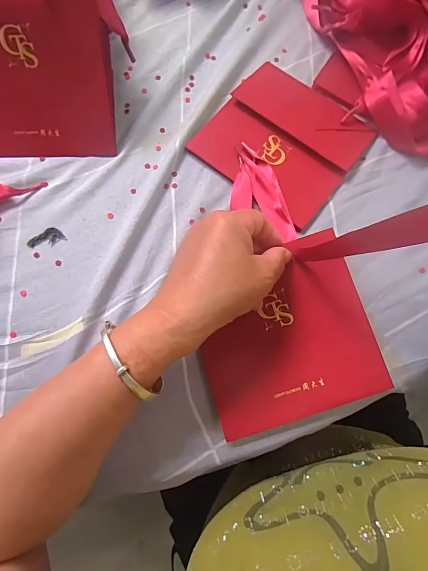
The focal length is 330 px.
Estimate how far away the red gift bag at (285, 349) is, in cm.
27.3
